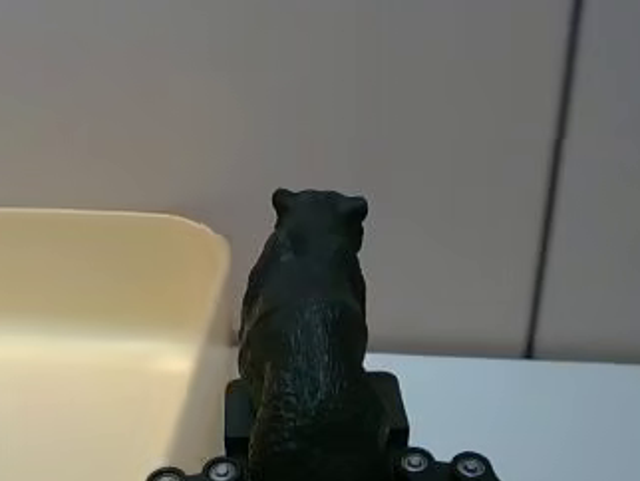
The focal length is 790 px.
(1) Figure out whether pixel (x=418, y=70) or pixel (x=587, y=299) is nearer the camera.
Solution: Going with pixel (x=418, y=70).
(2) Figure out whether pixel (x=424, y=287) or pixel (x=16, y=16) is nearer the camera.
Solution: Going with pixel (x=16, y=16).
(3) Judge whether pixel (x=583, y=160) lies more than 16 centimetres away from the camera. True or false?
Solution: True
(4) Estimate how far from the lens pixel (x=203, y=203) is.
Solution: I'd estimate 41 centimetres.
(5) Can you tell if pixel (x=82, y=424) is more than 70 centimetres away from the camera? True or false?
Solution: False
